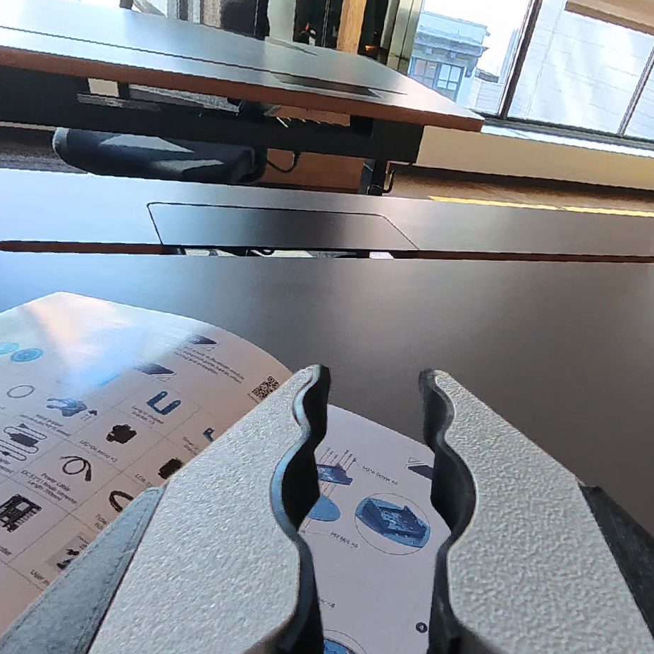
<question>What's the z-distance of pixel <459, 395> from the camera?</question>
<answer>roughly 0.12 metres</answer>
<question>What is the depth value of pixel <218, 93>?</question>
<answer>roughly 1.28 metres</answer>
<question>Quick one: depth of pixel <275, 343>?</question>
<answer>roughly 0.41 metres</answer>
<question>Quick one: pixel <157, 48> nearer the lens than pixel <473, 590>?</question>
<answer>no</answer>
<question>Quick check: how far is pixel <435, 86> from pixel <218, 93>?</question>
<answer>roughly 3.13 metres</answer>
